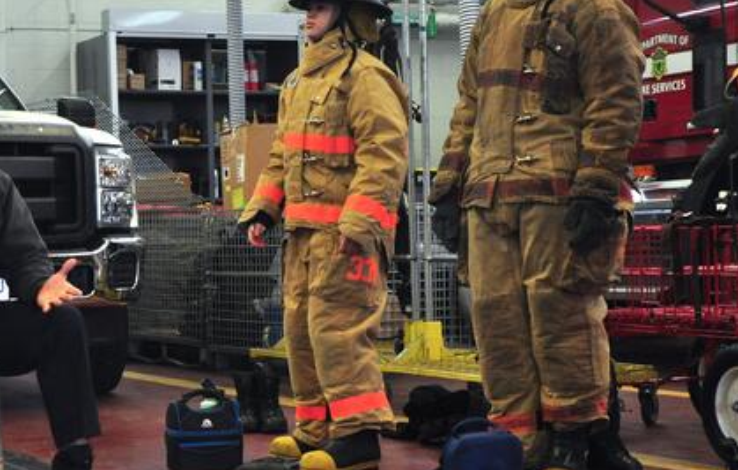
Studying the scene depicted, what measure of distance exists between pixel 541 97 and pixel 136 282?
3.15 meters

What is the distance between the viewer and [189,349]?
9859 mm

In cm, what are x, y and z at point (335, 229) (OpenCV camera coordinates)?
(-13, -2, 563)

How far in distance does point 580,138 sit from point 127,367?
551 cm

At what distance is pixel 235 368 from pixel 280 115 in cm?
358

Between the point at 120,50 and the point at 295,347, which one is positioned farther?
the point at 120,50

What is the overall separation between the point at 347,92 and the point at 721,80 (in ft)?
11.1

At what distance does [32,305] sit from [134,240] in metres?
2.78

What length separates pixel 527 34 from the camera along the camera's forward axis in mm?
5128

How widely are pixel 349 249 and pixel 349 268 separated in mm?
82

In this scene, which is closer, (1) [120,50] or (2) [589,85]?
(2) [589,85]

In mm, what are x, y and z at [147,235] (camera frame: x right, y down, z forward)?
(-1490, 0, 10040)

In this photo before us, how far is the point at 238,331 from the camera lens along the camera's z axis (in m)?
8.87

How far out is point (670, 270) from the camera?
629 centimetres

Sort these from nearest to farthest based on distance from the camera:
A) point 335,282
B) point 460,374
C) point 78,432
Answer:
point 78,432 < point 335,282 < point 460,374

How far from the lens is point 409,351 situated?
736cm

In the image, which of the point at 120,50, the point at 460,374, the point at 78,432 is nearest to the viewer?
the point at 78,432

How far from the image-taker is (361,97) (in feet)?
18.5

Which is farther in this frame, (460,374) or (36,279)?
(460,374)

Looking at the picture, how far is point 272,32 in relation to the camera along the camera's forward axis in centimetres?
1587

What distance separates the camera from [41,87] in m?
15.9

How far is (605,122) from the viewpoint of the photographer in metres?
4.94

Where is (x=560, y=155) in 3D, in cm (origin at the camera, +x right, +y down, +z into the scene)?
(64, -26, 505)
